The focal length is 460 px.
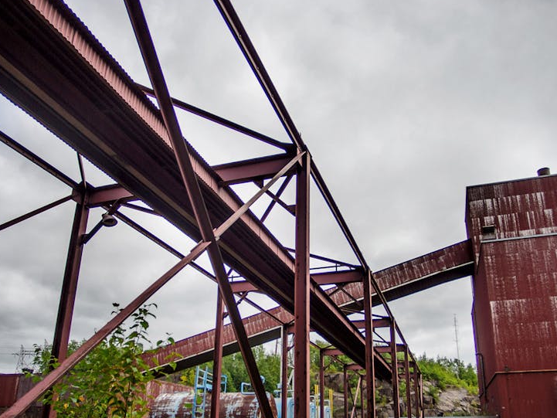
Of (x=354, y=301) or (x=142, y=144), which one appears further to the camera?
(x=354, y=301)

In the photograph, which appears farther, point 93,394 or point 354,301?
point 354,301

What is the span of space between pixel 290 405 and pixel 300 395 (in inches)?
545

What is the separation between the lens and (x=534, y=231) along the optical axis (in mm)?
21539

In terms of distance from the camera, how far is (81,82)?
397cm

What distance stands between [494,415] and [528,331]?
412 centimetres

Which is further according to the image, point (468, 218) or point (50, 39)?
point (468, 218)

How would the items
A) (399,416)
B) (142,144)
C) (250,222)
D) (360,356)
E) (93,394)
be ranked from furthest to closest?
1. (360,356)
2. (399,416)
3. (250,222)
4. (142,144)
5. (93,394)

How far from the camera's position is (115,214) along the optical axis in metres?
6.78

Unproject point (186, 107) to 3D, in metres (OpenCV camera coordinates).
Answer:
(-0.99, -1.09, 5.02)

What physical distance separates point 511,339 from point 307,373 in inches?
716

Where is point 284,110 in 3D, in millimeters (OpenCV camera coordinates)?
(82, -1258, 5873)

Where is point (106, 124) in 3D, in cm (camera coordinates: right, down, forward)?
(-163, -80, 445)

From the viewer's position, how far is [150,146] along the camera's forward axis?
4810mm

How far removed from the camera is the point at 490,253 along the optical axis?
71.8ft

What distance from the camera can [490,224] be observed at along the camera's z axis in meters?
22.4

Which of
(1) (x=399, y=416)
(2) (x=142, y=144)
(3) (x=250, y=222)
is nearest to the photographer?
(2) (x=142, y=144)

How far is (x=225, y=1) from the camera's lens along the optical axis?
4.54m

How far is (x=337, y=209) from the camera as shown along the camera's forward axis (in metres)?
7.99

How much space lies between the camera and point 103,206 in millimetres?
6900

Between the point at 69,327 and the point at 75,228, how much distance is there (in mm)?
1387

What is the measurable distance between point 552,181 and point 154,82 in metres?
23.3

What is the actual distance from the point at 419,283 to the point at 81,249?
60.0ft
